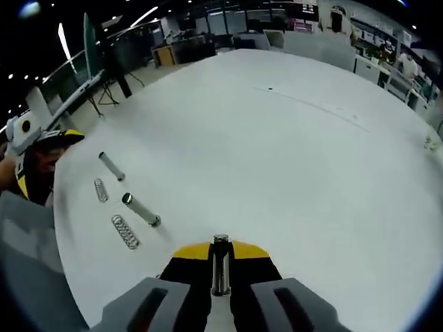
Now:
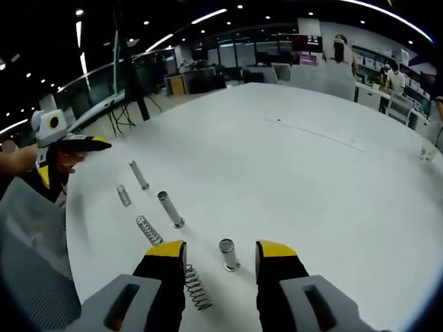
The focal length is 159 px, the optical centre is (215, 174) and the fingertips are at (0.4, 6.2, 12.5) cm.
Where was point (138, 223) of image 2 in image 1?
[114, 222]
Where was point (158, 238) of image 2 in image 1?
[134, 240]
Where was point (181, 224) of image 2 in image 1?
[157, 223]
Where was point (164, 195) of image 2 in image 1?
[130, 198]
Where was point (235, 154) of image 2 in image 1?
[221, 132]
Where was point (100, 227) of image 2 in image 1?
[82, 227]
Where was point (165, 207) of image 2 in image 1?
[133, 208]
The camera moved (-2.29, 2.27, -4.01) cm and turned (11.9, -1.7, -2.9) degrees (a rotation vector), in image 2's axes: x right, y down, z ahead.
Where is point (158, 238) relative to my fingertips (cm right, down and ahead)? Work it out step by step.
Match in image 1: (134, 240)
Lens distortion: too large to triangulate
Depth ≈ 18.1 cm
Right of the camera ≈ -7.2 cm
Down from the camera ≈ 8.1 cm
From the fingertips = (right, down, depth) - fingertips = (-7.2, 8.1, 18.1) - (0.4, 6.2, 12.5) = (-7.6, 1.9, 5.6) cm
Between the fingers? no
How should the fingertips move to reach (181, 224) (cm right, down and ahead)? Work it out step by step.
Match in image 1: (157, 223)
Lens distortion: small
With the camera's turn undone = (157, 223) rotated by (-11.9, 1.7, 2.9) degrees = (154, 258)
Shift in y = 258 - 224 = 34 px
Pixels from centre = 258 - 174 = 84 px
Depth = (focal length * move down - pixels from centre * move ahead) / shift = (159 * 2.27 - 84 * (-4.01)) / 34 = (360.93 - (-336.84)) / 34 = 697.77 / 34 = 20.5 cm
Right of the camera ≈ -4.7 cm
Down from the camera ≈ 6.9 cm
From the fingertips = (right, down, depth) - fingertips = (-4.7, 6.9, 20.5) - (0.4, 6.2, 12.5) = (-5.1, 0.7, 8.0) cm
Between the fingers? no
